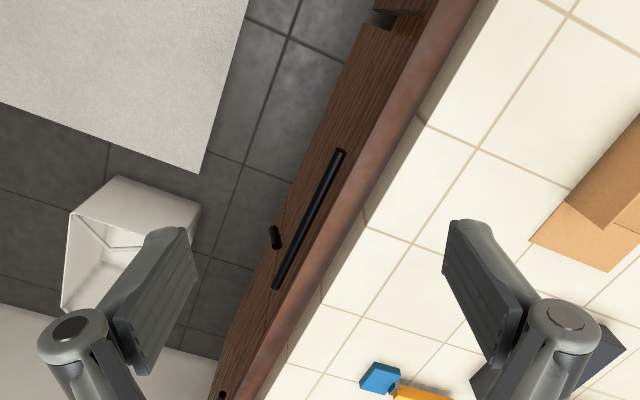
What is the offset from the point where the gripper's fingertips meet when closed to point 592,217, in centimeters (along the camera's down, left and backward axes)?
(0.1, -31.2, -26.6)

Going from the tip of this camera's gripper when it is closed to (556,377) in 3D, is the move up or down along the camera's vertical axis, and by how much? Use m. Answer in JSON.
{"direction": "down", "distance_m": 0.022}

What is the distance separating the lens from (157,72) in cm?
120.5

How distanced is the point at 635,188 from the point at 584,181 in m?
0.058

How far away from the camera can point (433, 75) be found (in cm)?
42.0

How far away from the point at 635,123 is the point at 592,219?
115 millimetres

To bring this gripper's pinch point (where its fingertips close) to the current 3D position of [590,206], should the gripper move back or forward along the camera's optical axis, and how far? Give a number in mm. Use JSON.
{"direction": "forward", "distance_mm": 272}

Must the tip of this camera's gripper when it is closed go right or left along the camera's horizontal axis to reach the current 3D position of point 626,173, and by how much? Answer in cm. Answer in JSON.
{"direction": "right", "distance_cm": 33.4}

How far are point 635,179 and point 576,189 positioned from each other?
0.208 ft

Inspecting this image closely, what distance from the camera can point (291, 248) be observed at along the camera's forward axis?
0.620 metres

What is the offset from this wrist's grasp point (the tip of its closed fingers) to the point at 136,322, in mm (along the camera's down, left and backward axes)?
(15, 49, 40)

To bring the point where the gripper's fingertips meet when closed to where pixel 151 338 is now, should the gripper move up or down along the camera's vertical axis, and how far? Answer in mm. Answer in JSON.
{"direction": "down", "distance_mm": 22}

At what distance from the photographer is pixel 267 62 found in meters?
1.212

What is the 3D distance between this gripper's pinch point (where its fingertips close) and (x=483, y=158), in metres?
0.350

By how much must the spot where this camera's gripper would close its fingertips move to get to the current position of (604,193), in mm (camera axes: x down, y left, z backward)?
(-26, -322, -262)

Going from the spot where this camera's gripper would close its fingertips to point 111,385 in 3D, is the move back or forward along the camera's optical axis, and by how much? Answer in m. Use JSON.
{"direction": "back", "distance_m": 0.060}

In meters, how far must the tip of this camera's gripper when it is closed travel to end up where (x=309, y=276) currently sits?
0.448

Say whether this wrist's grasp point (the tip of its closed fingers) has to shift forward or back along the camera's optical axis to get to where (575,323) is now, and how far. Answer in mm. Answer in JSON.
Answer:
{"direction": "back", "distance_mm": 51}

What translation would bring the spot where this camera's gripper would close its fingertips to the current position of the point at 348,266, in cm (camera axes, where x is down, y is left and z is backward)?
(7.5, -4.1, -36.1)

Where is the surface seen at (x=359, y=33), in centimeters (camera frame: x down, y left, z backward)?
(-51.3, -12.2, -108.2)
